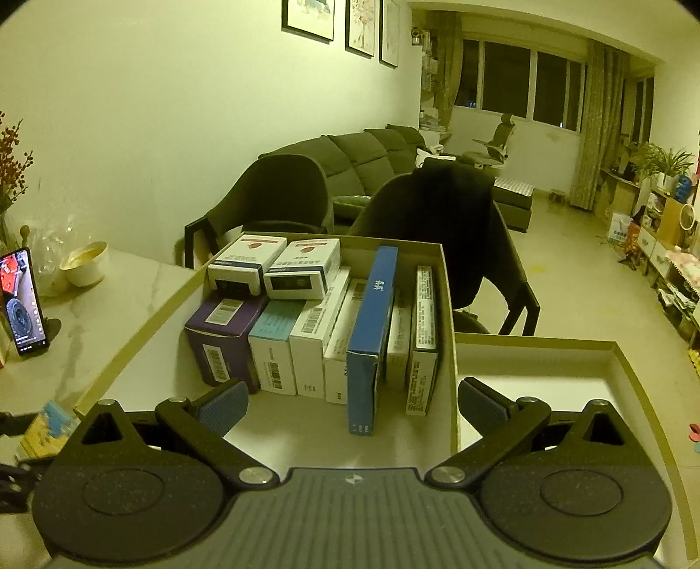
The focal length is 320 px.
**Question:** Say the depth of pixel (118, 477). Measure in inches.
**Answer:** approx. 1.7 in

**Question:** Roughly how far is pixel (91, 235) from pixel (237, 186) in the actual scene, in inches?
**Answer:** approx. 22.3 in

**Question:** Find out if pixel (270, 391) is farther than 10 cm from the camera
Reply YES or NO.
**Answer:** YES

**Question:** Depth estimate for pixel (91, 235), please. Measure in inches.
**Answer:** approx. 26.5 in

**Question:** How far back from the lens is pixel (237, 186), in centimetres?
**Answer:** approx. 108.9 cm

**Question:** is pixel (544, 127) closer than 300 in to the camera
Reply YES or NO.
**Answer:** YES

